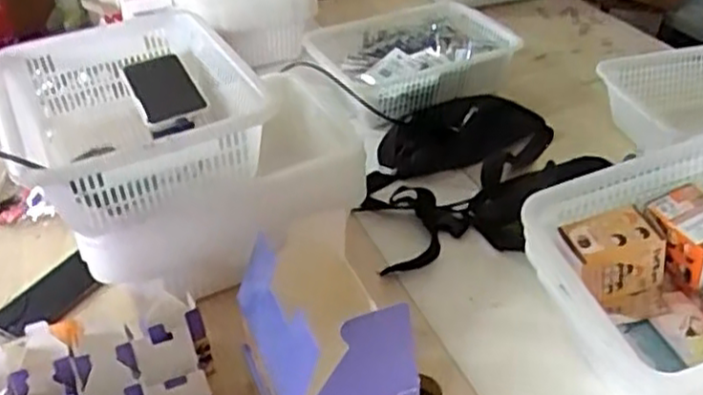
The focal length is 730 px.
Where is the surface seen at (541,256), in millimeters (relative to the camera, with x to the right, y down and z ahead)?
(201, 62, 765)

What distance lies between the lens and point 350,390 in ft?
2.085

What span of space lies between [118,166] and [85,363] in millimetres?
205

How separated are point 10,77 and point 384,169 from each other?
537 millimetres

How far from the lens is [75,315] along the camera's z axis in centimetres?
88.8

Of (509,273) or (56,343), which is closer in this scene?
(56,343)

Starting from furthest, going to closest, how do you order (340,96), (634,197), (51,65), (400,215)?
(340,96)
(400,215)
(51,65)
(634,197)

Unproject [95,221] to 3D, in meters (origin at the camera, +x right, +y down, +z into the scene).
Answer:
(-0.268, 0.025, 0.771)

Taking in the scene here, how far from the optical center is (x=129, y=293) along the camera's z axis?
87.7cm

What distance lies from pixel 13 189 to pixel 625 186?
2.929ft

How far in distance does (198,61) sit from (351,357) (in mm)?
487

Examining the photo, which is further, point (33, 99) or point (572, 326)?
point (33, 99)

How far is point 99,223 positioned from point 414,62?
677 millimetres

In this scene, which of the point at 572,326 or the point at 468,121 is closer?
the point at 572,326

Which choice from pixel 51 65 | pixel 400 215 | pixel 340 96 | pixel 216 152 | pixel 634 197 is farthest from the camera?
pixel 340 96

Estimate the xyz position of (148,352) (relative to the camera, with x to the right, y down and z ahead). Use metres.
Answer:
(-0.213, 0.163, 0.773)

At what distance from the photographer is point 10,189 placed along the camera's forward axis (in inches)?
44.86

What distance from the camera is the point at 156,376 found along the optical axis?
2.542 ft

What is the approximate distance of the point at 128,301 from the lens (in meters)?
0.876

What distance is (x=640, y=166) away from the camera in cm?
83.7

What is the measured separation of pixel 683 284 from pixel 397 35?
71.0 centimetres

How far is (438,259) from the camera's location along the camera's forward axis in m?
0.989

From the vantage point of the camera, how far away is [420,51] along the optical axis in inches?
51.84
